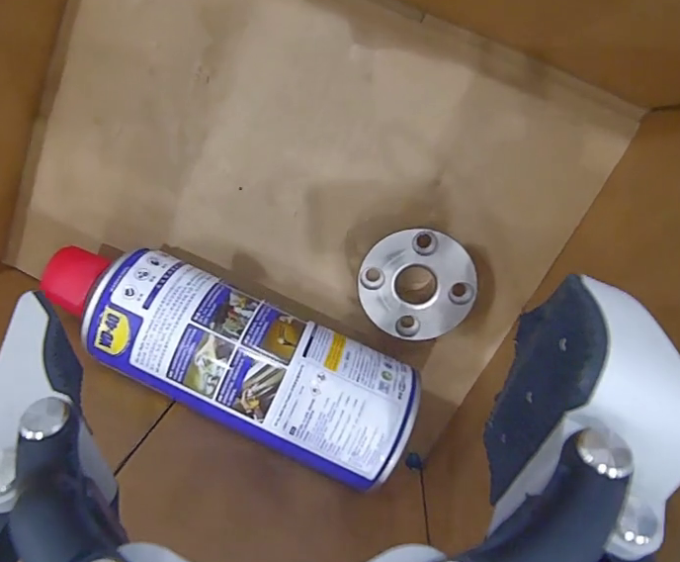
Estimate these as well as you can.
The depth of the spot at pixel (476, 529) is 199 millimetres.
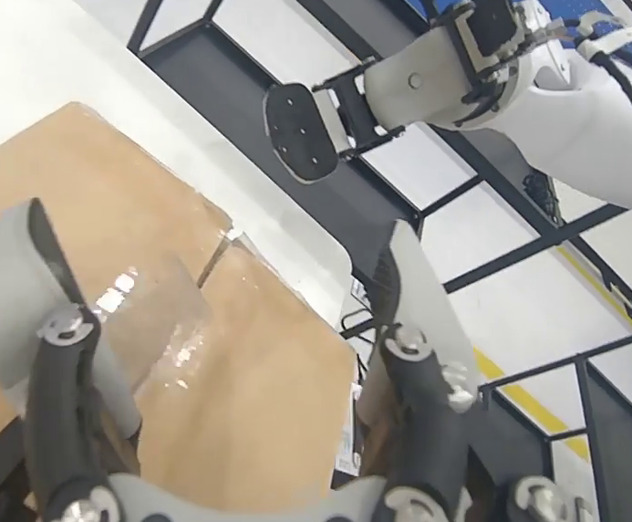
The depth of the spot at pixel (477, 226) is 2584 millimetres.
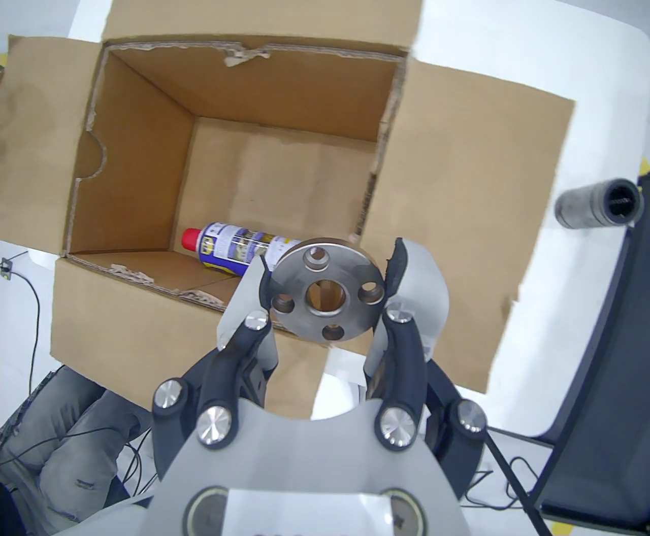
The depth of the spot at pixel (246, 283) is 106 millimetres.
